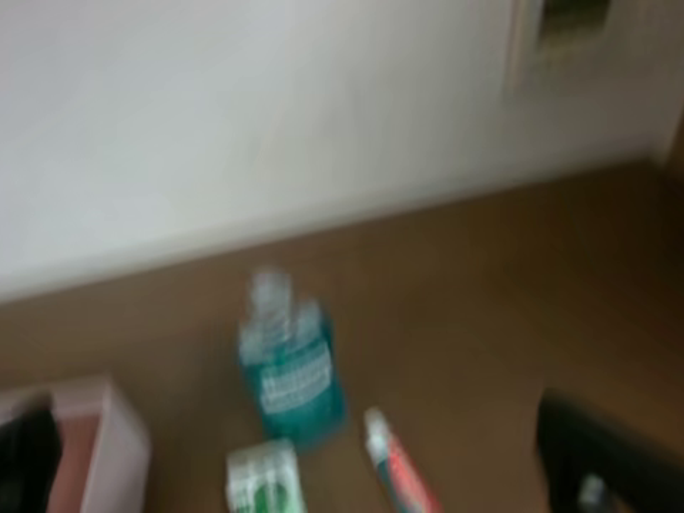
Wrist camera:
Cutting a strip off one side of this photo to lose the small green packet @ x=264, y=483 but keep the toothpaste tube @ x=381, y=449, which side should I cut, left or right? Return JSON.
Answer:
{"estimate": "left"}
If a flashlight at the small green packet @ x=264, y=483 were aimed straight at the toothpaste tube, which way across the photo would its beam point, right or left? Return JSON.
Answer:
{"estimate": "right"}
